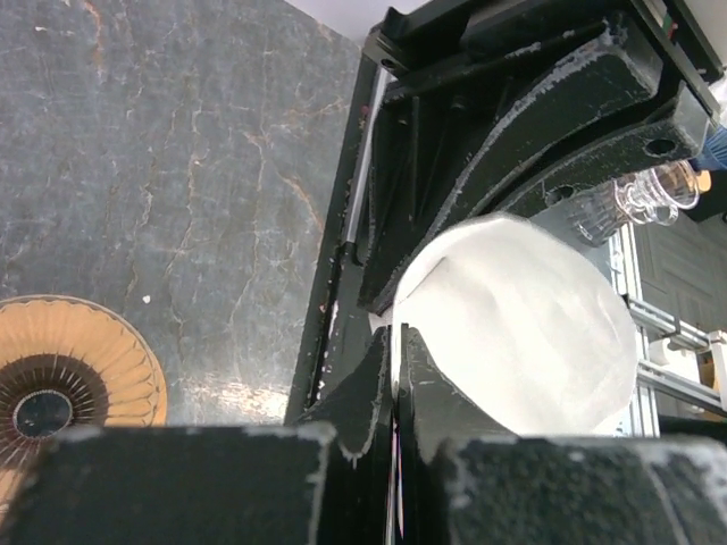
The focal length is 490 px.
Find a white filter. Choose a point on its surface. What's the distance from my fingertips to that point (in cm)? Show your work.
Where the fingertips would meet: pixel (397, 335), depth ≈ 14.9 cm
White filter: pixel (516, 329), depth ≈ 15.2 cm
Forward = object depth − fingertip depth = 15.2 − 14.9 = 0.3 cm
Right of the fingertips ≈ 3.7 cm
Down from the fingertips ≈ -0.1 cm
Distance = √(forward² + right² + down²) = √(0.3² + 3.7² + (-0.1)²) = 3.7 cm
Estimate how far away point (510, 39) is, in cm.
13.4
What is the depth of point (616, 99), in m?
0.124
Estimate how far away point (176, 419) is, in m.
0.419
